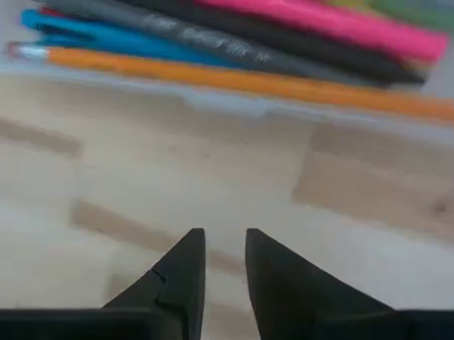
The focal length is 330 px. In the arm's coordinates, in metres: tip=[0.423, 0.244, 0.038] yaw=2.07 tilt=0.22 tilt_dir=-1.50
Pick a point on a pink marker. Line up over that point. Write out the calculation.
Pink marker: pixel (406, 41)
Where the gripper would land: (236, 199)
Offset right in the image: about 0.054 m
Offset up in the image: about 0.064 m
Image right, in the arm's axes = (cos(yaw), sin(yaw)) = (cos(2.07), sin(2.07)) = (-0.479, 0.878)
Image up, in the arm's axes = (-sin(yaw), cos(yaw)) = (-0.878, -0.479)
Move = offset right * image right + offset up * image up = 0.054 * (-0.479, 0.878) + 0.064 * (-0.878, -0.479) = (-0.082, 0.017) m
New position = tip + move = (0.423, 0.244) + (-0.082, 0.017) = (0.341, 0.261) m
Length of the move = sqrt((-0.082)^2 + 0.017^2) = 0.084 m
Lined up to begin with (within 0.02 m)? 0.084 >= 0.02, so no
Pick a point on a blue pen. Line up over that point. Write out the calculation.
Blue pen: pixel (96, 36)
Where the gripper would land: (236, 199)
Offset right in the image: about -0.053 m
Offset up in the image: about 0.069 m
Image right, in the arm's axes = (cos(yaw), sin(yaw)) = (cos(2.07), sin(2.07)) = (-0.479, 0.878)
Image up, in the arm's axes = (-sin(yaw), cos(yaw)) = (-0.878, -0.479)
Move = offset right * image right + offset up * image up = -0.053 * (-0.479, 0.878) + 0.069 * (-0.878, -0.479) = (-0.035, -0.080) m
New position = tip + move = (0.423, 0.244) + (-0.035, -0.080) = (0.388, 0.164) m
Length of the move = sqrt((-0.035)^2 + (-0.080)^2) = 0.087 m
Lined up to begin with (within 0.02 m)? 0.087 >= 0.02, so no
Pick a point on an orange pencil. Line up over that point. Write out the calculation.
Orange pencil: pixel (257, 86)
Where the gripper would land: (236, 199)
Offset right in the image: about 0.008 m
Offset up in the image: about 0.049 m
Image right, in the arm's axes = (cos(yaw), sin(yaw)) = (cos(2.07), sin(2.07)) = (-0.479, 0.878)
Image up, in the arm's axes = (-sin(yaw), cos(yaw)) = (-0.878, -0.479)
Move = offset right * image right + offset up * image up = 0.008 * (-0.479, 0.878) + 0.049 * (-0.878, -0.479) = (-0.047, -0.016) m
New position = tip + move = (0.423, 0.244) + (-0.047, -0.016) = (0.376, 0.228) m
Length of the move = sqrt((-0.047)^2 + (-0.016)^2) = 0.050 m
Lined up to begin with (within 0.02 m)? 0.050 >= 0.02, so no
